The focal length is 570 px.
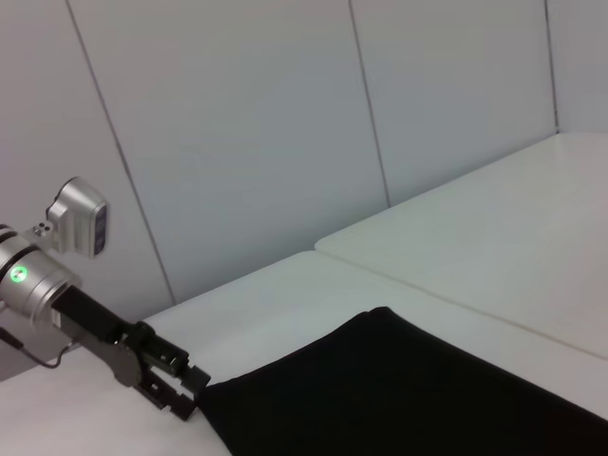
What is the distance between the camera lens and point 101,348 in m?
0.50

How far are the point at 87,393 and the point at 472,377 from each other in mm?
403

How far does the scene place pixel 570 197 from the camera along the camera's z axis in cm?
81.5

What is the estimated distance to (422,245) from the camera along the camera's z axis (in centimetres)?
78.3

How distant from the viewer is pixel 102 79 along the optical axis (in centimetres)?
75.2

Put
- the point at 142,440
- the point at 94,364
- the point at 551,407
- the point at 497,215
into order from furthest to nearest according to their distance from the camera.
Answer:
1. the point at 497,215
2. the point at 94,364
3. the point at 142,440
4. the point at 551,407

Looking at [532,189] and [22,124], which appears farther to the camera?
[532,189]

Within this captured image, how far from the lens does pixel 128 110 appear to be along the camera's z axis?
77.6cm

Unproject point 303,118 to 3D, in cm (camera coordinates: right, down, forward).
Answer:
(-0.9, -17.3, 89.2)

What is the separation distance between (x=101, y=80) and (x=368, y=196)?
0.46 metres

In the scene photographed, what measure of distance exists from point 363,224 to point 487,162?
31.3 cm

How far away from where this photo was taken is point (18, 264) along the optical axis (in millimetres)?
501

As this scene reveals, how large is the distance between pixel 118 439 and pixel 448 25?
2.617 feet

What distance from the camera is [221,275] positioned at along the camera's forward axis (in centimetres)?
89.6

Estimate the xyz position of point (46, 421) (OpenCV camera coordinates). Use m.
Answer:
(-0.267, 0.194, 0.589)

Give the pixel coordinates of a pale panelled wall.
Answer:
[238, 142]

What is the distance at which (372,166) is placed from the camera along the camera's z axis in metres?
0.97
